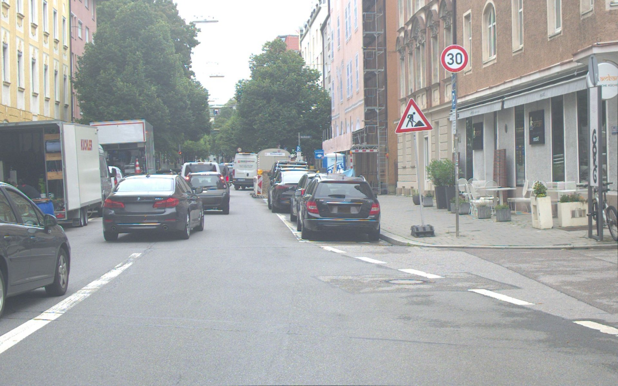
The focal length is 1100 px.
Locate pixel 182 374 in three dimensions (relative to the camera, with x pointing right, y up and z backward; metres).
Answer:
(-0.96, -1.41, -8.46)

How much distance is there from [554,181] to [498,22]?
871 cm

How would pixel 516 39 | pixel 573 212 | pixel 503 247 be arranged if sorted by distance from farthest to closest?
pixel 516 39
pixel 573 212
pixel 503 247

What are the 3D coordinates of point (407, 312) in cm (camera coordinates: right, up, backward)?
(109, -133, -1195)

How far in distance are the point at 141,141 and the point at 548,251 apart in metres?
33.4

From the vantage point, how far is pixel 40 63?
59.4 meters

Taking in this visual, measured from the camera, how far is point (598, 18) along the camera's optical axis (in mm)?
24188

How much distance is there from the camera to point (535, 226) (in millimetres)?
25046

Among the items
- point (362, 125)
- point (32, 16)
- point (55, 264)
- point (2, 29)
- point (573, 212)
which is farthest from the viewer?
point (362, 125)

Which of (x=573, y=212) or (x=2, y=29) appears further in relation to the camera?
(x=2, y=29)

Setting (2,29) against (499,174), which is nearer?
(499,174)

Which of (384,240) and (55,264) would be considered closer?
(55,264)

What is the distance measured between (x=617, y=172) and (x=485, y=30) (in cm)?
1437

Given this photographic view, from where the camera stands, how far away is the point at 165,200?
23.4m

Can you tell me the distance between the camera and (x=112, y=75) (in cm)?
6851

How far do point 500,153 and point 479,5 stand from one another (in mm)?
5621

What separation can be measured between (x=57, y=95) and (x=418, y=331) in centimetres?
5767

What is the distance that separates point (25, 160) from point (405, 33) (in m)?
30.2

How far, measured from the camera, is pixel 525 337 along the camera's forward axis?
10.3 metres

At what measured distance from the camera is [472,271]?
16.6 metres

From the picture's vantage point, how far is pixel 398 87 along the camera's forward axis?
59577mm

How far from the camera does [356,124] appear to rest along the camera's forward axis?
69.0 meters

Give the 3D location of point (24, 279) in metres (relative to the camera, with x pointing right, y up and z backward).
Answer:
(-3.00, -0.96, -11.72)
